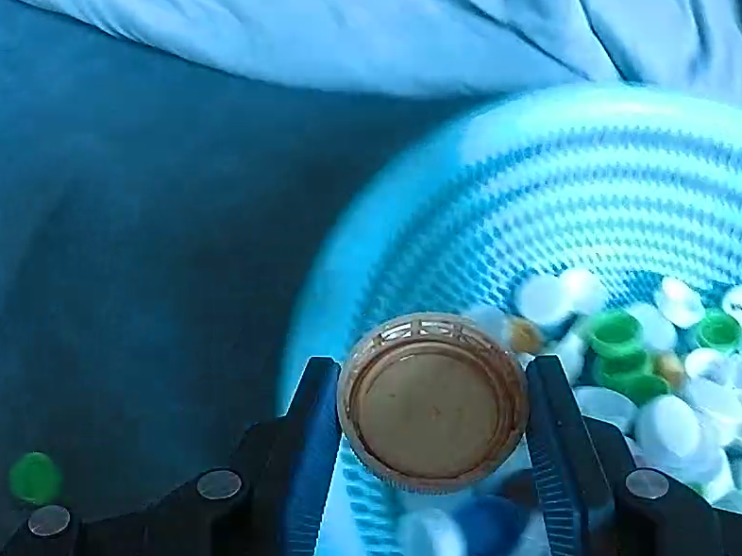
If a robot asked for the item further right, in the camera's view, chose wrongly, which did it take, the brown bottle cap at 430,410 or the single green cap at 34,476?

The single green cap.

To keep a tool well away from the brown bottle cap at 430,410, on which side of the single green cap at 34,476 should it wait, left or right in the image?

Left.

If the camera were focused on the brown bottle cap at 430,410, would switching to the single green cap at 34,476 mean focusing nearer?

No.

